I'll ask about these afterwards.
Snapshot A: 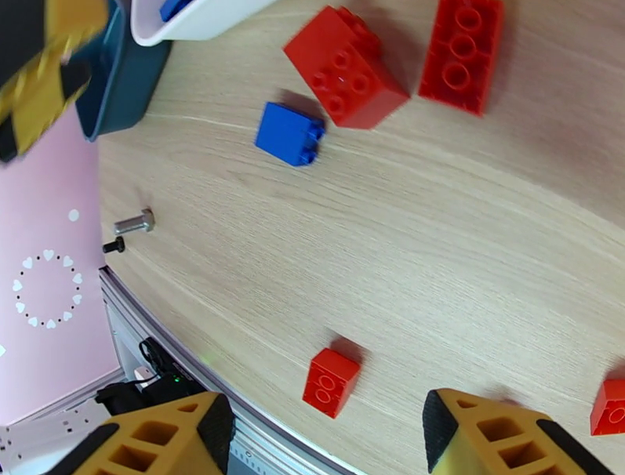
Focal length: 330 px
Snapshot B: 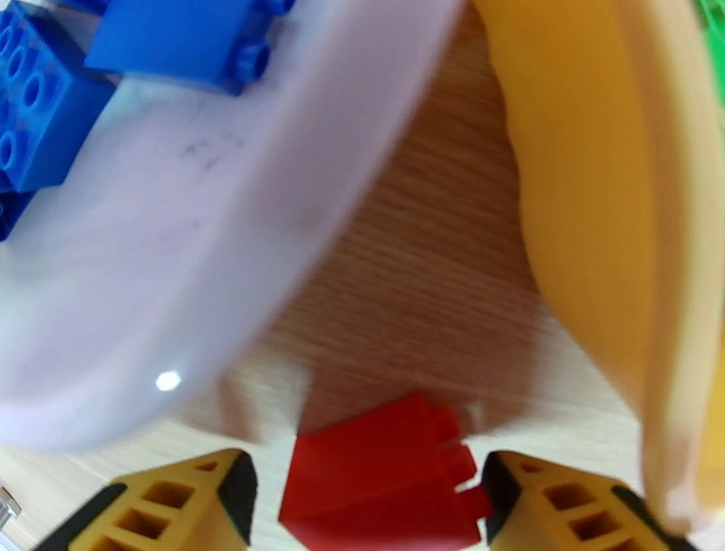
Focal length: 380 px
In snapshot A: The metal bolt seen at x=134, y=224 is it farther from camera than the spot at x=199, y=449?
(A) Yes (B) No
A
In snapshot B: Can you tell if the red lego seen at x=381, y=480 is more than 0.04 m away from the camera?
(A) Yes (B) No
A
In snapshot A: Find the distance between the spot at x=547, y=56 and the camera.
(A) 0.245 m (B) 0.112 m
B
